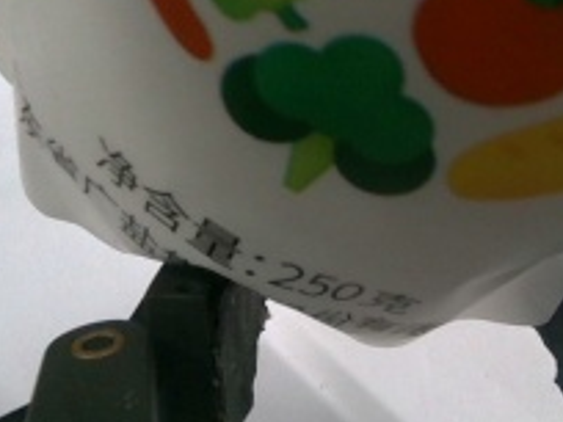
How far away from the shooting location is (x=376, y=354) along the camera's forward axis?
15.1 cm

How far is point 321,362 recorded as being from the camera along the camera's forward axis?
14.9cm

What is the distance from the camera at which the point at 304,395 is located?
14.3 centimetres

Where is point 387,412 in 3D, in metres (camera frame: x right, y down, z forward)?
(0.025, 0.047, 0.140)

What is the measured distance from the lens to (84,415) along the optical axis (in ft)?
0.194

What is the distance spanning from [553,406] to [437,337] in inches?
1.27

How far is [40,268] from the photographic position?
0.168m

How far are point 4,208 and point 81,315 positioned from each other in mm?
49

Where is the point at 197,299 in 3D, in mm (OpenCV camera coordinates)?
(-10, 10, 72)

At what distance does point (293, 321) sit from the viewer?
15.8 cm

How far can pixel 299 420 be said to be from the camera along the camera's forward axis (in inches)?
5.44

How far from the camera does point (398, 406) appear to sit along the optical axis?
0.461 feet

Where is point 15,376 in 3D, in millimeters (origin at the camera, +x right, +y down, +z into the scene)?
(-61, 38, 146)

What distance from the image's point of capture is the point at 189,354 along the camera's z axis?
7.4cm
